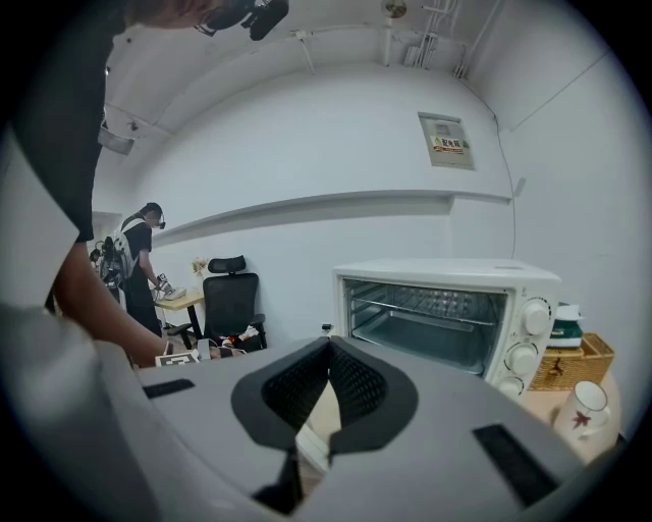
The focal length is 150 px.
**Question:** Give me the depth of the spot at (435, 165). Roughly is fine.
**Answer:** 37 inches

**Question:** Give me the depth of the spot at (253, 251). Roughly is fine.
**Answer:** 54 inches

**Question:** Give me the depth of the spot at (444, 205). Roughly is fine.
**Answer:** 42 inches

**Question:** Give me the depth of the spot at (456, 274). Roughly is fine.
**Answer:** 7 inches

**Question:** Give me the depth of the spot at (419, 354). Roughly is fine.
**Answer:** 11 inches

